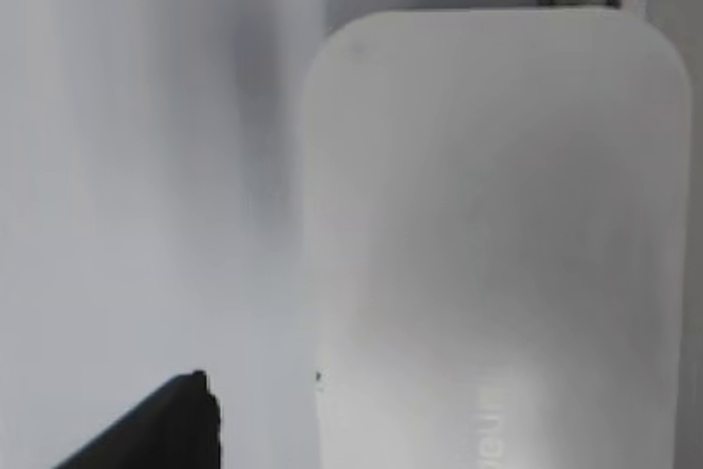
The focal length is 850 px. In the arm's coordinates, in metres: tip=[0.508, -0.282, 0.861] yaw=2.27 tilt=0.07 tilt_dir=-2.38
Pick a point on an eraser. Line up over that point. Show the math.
Eraser: at (497, 334)
Where the gripper would land: (464, 349)
Gap right in the picture ≈ 0.005 m
Gap up in the picture ≈ 0.003 m
Picture right, in the arm's axes = (cos(yaw), sin(yaw)) = (cos(2.27), sin(2.27)) = (-0.644, 0.765)
Picture up, in the arm's axes = (-sin(yaw), cos(yaw)) = (-0.765, -0.644)
Move = gap right · picture right + gap up · picture up = 0.005 · (-0.644, 0.765) + 0.003 · (-0.765, -0.644) = (-0.006, 0.002) m
Goal = tip + move = (0.508, -0.282) + (-0.006, 0.002) = (0.502, -0.280) m
Length of the move = √((-0.006)² + 0.002²) = 0.006 m
Lined up before moving (within 0.02 m)? 0.006 < 0.02, so yes
